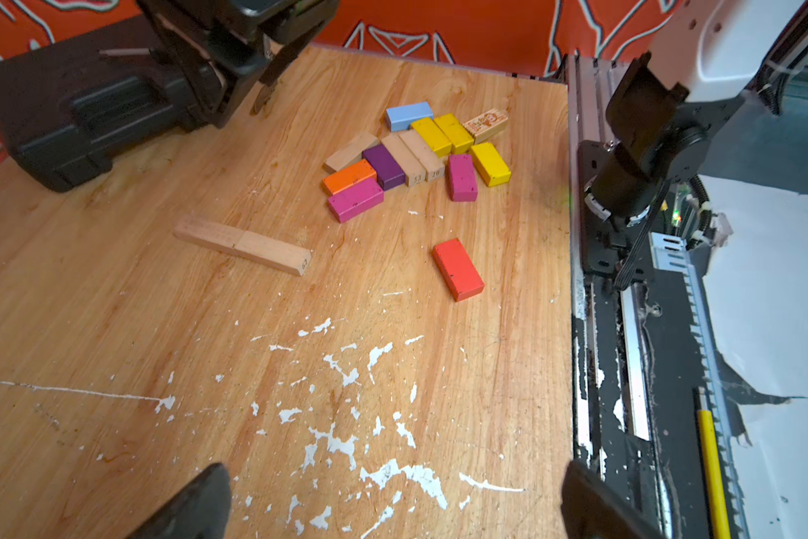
### Does the end effector have to travel left to line up with the plain block near (351, 202)? Yes or no?
yes

### Does the end effector have to travel left to line up with the red block near (464, 281)? Yes or no?
no

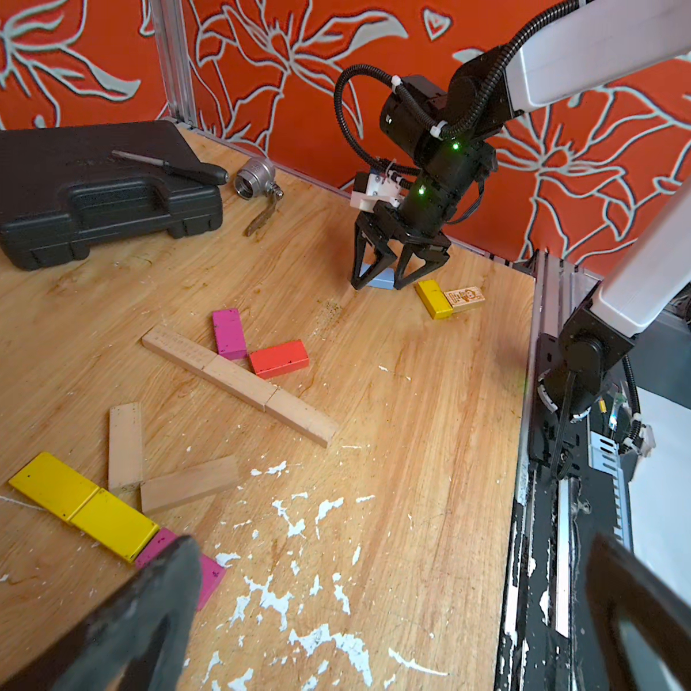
### Does the end effector have to travel left to line up with the purple block near (227, 318)? Yes or no?
yes

### Does the end effector have to travel left to line up with the red block near (285, 358)? Yes or no?
yes

